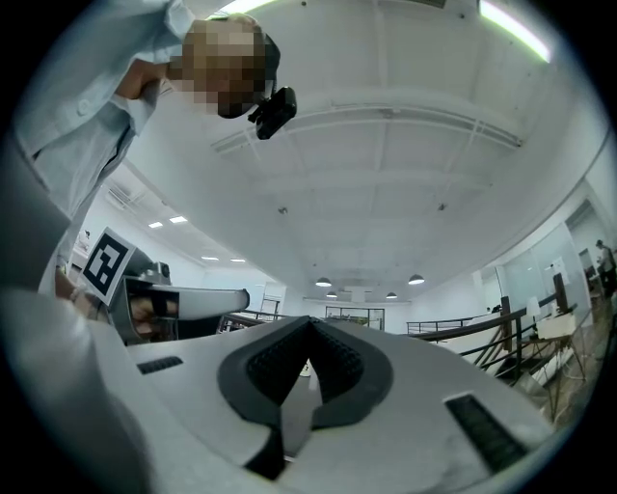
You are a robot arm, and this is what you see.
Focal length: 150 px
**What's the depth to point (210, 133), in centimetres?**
181.9

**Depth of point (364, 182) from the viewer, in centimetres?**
273.9

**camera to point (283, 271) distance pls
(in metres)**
5.227

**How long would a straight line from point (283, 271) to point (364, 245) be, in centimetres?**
304.1

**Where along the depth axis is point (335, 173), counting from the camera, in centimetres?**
268.9

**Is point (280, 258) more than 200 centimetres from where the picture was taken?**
yep

